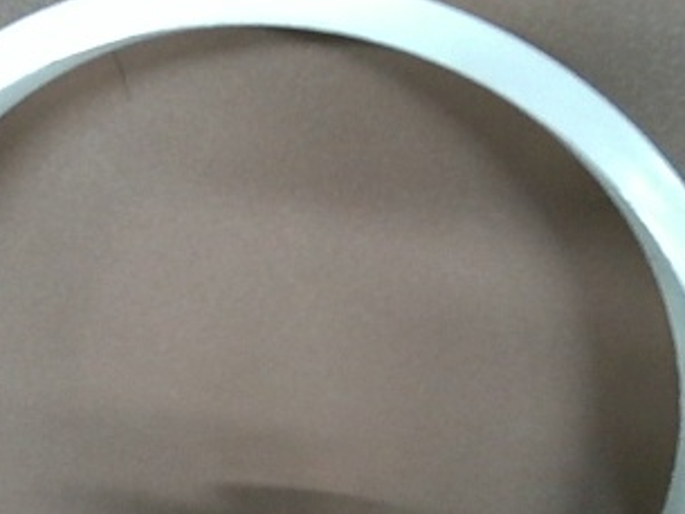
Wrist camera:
Seen from the camera, pixel column 147, row 54 lies at a depth of 14.4 cm.
The estimated distance from pixel column 221, row 93 to pixel column 165, row 176 is 1.7 cm.
The 3D distance between pixel column 594, row 420 and pixel column 147, row 54 comes to 10.0 cm.
